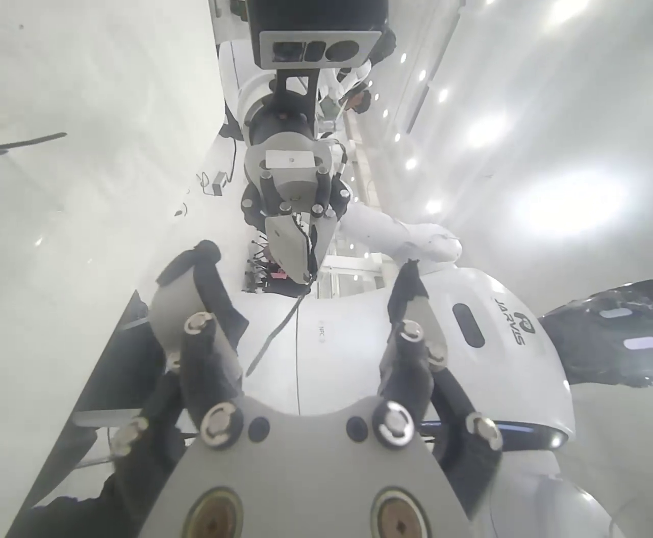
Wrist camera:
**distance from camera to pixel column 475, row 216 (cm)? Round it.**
412

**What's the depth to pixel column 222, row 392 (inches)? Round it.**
3

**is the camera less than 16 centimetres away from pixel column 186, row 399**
yes

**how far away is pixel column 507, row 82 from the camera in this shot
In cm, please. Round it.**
334

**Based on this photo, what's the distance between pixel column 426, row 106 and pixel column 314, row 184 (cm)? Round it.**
585

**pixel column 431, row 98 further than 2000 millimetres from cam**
yes

